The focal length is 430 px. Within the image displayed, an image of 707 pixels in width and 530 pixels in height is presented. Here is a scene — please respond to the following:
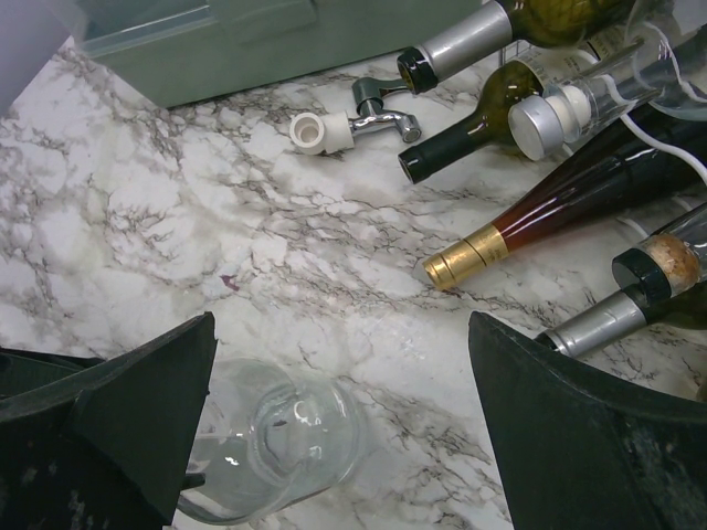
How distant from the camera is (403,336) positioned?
371mm

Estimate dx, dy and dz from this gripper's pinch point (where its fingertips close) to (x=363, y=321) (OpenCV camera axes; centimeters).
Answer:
(1.2, 2.8, 23.6)

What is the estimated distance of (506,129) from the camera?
0.35 metres

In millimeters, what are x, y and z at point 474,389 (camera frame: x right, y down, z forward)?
(93, 96, 342)

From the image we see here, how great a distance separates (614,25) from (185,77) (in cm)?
42.3

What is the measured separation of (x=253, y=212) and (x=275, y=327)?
0.13 meters

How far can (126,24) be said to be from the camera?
0.42m

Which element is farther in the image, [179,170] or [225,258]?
[179,170]

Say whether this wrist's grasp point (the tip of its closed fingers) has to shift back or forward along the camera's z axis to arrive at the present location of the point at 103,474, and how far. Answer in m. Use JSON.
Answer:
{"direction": "back", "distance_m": 0.064}

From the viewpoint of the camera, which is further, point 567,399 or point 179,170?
point 179,170

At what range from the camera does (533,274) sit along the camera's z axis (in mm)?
359

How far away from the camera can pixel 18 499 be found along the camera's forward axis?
0.214 feet

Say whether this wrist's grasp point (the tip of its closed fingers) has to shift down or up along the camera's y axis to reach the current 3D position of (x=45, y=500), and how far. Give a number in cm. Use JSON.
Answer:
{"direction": "down", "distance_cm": 1.9}

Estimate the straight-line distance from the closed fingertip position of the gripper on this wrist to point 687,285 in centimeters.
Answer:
16.7

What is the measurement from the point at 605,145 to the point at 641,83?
110mm

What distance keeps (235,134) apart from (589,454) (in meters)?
0.50

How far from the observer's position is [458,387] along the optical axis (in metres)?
0.34

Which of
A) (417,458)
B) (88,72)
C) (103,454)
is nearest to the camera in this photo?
(103,454)

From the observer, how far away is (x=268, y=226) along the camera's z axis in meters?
0.45

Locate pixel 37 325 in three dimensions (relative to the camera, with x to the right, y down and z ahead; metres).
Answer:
(-0.365, 0.065, 0.489)

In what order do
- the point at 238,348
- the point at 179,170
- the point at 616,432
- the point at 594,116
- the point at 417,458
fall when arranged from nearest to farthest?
the point at 616,432
the point at 594,116
the point at 417,458
the point at 238,348
the point at 179,170

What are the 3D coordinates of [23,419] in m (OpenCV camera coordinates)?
(-0.052, 0.024, 0.067)

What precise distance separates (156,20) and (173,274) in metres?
0.25

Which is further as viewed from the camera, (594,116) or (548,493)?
(594,116)

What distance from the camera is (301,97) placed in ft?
1.62

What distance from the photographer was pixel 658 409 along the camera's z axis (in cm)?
6.6

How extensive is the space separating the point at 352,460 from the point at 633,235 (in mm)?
291
